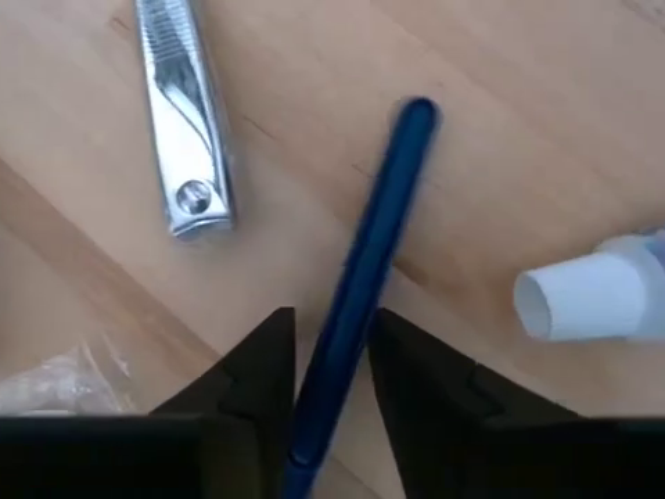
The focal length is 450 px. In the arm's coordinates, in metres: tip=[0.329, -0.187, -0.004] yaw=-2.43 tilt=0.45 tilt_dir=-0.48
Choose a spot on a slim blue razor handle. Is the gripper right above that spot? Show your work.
Slim blue razor handle: at (362, 283)
Spot straight below the gripper: (334, 331)
Error right in the image ≈ 0.008 m
Error up in the image ≈ 0.012 m
Image right, in the arm's axes = (cos(yaw), sin(yaw)) = (cos(-2.43), sin(-2.43)) = (-0.757, -0.653)
Image up, in the arm's axes = (-sin(yaw), cos(yaw)) = (0.653, -0.757)
Move = error right × image right + error up × image up = 0.008 × (-0.757, -0.653) + 0.012 × (0.653, -0.757) = (0.002, -0.014) m
New position = tip + move = (0.329, -0.187) + (0.002, -0.014) = (0.331, -0.201) m
Length of the move = √(0.002² + (-0.014)²) = 0.014 m
Lined up (within 0.02 m)? 0.014 < 0.02, so yes
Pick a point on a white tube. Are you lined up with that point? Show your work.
White tube: at (622, 283)
Spot straight below the gripper: (334, 331)
Error right in the image ≈ 0.055 m
Error up in the image ≈ 0.012 m
Image right, in the arm's axes = (cos(yaw), sin(yaw)) = (cos(-2.43), sin(-2.43)) = (-0.757, -0.653)
Image up, in the arm's axes = (-sin(yaw), cos(yaw)) = (0.653, -0.757)
Move = error right × image right + error up × image up = 0.055 × (-0.757, -0.653) + 0.012 × (0.653, -0.757) = (-0.034, -0.045) m
New position = tip + move = (0.329, -0.187) + (-0.034, -0.045) = (0.295, -0.232) m
Length of the move = √((-0.034)² + (-0.045)²) = 0.056 m
Lined up (within 0.02 m)? 0.056 ≥ 0.02, so no
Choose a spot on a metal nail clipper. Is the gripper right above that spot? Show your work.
Metal nail clipper: at (180, 117)
Spot straight below the gripper: (334, 331)
Error right in the image ≈ -0.034 m
Error up in the image ≈ 0.051 m
Image right, in the arm's axes = (cos(yaw), sin(yaw)) = (cos(-2.43), sin(-2.43)) = (-0.757, -0.653)
Image up, in the arm's axes = (-sin(yaw), cos(yaw)) = (0.653, -0.757)
Move = error right × image right + error up × image up = -0.034 × (-0.757, -0.653) + 0.051 × (0.653, -0.757) = (0.059, -0.016) m
New position = tip + move = (0.329, -0.187) + (0.059, -0.016) = (0.388, -0.203) m
Length of the move = √(0.059² + (-0.016)²) = 0.061 m
Lined up (within 0.02 m)? 0.061 ≥ 0.02, so no
